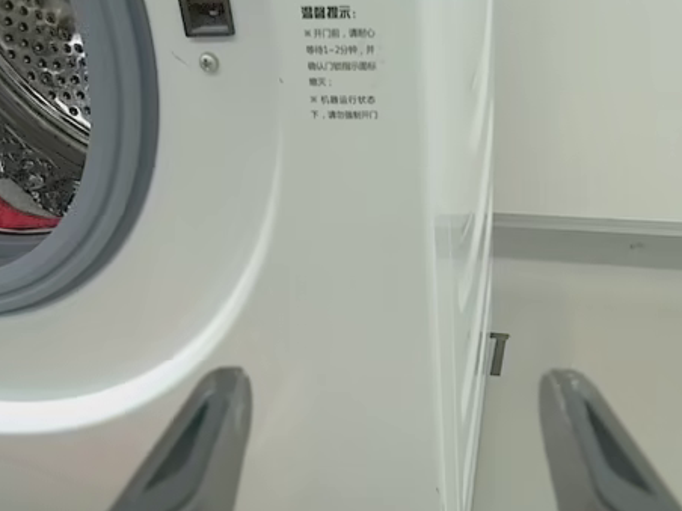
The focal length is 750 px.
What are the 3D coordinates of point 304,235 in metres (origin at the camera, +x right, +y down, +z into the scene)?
(-0.016, -0.008, 0.335)

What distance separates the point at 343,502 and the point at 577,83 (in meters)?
0.601

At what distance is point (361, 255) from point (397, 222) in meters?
0.024

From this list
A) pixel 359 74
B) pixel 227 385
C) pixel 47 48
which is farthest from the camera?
pixel 47 48

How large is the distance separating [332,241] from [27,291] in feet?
0.605

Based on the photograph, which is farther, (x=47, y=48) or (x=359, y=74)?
(x=47, y=48)

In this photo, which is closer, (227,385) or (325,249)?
(227,385)

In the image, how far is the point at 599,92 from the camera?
0.844 meters

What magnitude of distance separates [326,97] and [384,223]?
59 mm

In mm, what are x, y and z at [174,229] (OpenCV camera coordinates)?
(-82, -12, 371)

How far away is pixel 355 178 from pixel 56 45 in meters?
0.508

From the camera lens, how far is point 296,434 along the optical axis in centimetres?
40.4

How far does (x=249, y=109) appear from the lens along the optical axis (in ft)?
1.074

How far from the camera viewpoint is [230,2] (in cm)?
30.6

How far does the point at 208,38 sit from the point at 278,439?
214 millimetres

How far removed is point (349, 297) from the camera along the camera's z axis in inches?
13.71

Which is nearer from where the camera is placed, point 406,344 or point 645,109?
point 406,344

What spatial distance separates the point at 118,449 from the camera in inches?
17.27

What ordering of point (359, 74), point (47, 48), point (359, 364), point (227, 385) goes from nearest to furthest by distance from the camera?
1. point (227, 385)
2. point (359, 74)
3. point (359, 364)
4. point (47, 48)

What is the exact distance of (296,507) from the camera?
437 mm

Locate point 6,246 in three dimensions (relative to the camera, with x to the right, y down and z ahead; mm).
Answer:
(-196, -5, 443)

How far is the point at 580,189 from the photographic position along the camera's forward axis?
914mm

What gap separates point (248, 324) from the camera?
368 millimetres
